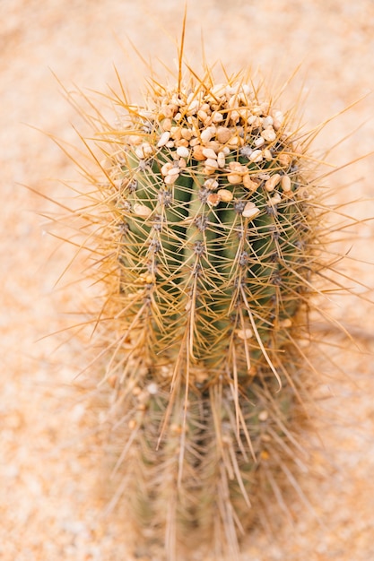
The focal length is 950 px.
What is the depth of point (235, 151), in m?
0.47
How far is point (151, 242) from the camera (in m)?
0.48
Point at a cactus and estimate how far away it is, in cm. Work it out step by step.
Position in the image: (204, 302)
Opposite edges: (204, 542), (208, 73)
Size in pixels = √((208 - 204)² + (542 - 73)²) = 469 px
Real size ≈ 25.0 cm
Distance = focal length · real size / size in pixels = 950 · 25.0 / 469 = 50.6 cm
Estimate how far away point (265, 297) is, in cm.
50.0
